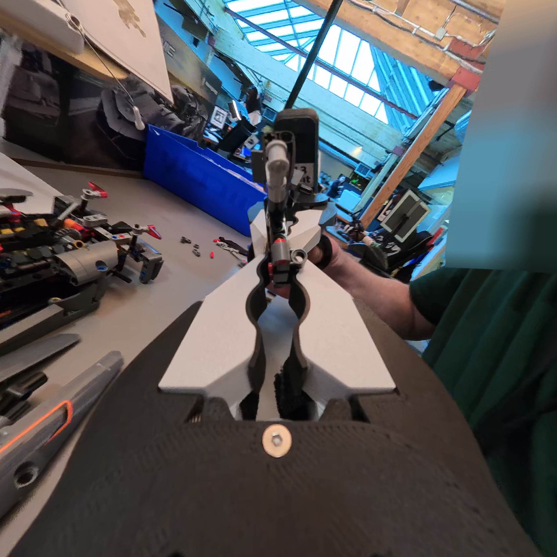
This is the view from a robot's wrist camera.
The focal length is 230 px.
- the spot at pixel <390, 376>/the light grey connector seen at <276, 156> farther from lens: The light grey connector seen at <276, 156>
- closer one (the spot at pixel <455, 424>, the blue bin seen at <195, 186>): The spot at pixel <455, 424>
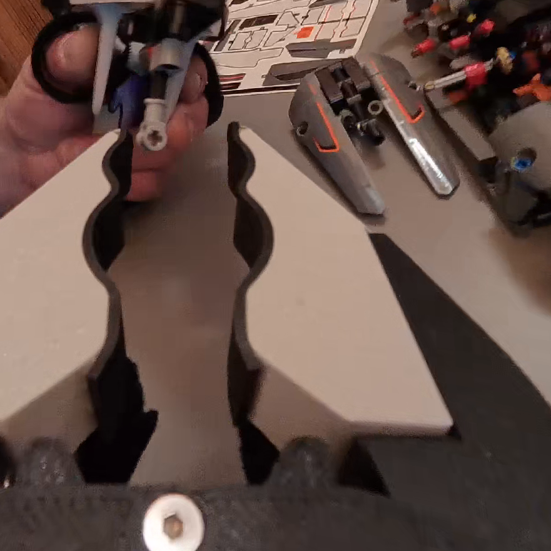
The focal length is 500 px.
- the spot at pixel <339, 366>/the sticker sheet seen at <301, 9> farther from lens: The sticker sheet seen at <301, 9>
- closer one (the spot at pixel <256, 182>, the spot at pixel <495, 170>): The spot at pixel <256, 182>
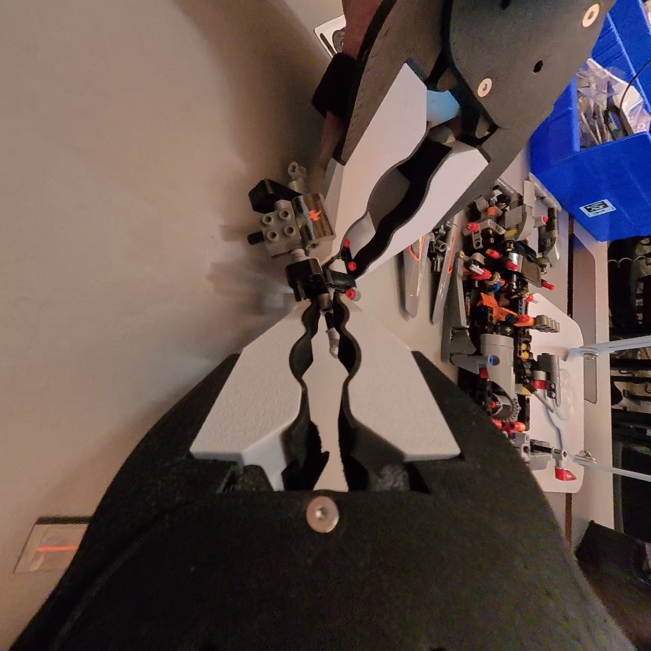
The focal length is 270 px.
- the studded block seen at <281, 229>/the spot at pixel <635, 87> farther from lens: The spot at pixel <635, 87>
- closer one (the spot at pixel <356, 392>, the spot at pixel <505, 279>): The spot at pixel <356, 392>
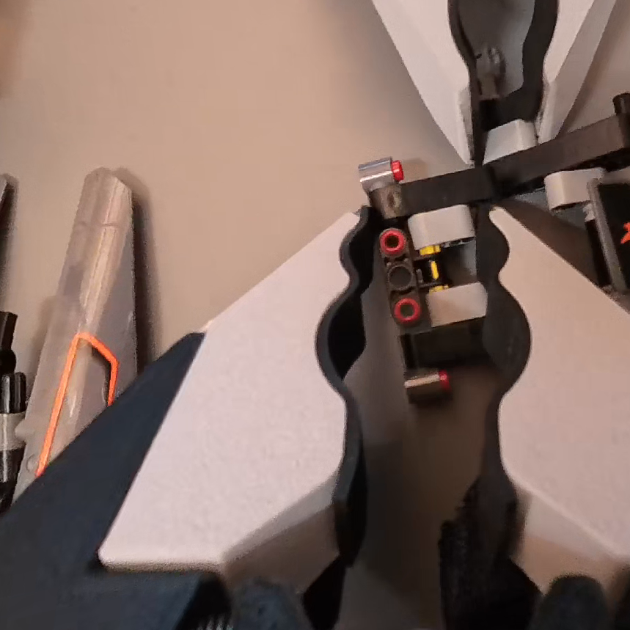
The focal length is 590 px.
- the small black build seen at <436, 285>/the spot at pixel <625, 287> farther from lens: The small black build seen at <436, 285>
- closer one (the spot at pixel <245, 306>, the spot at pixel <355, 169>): The spot at pixel <245, 306>
